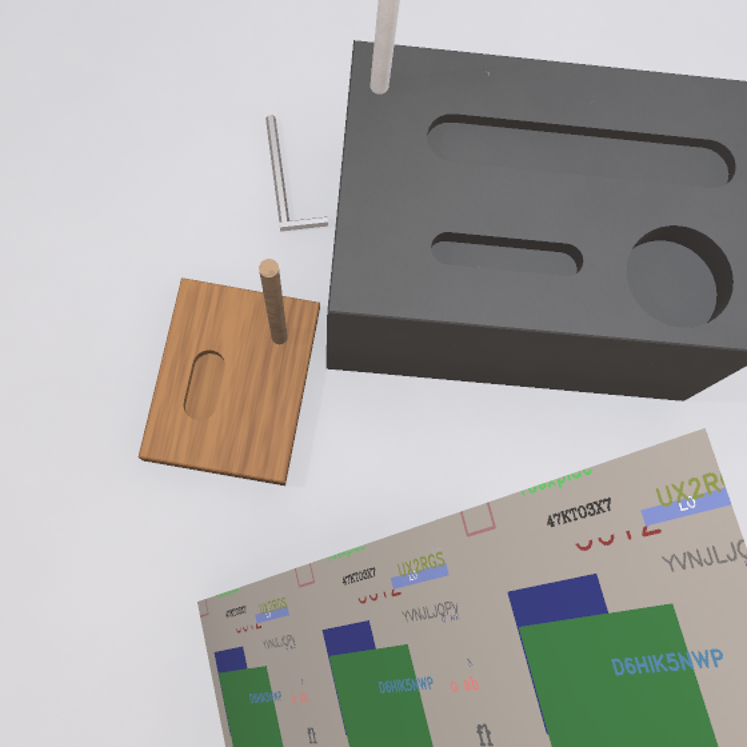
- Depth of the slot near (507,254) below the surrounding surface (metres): 0.007m
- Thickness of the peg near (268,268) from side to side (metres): 0.006m
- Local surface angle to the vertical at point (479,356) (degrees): 0 degrees
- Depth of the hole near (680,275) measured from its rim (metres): 0.011m
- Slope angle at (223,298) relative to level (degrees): 0 degrees
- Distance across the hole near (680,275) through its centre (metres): 0.032m
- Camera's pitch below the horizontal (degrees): 75 degrees
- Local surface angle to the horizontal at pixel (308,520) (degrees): 0 degrees
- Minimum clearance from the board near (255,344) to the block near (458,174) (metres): 0.004m
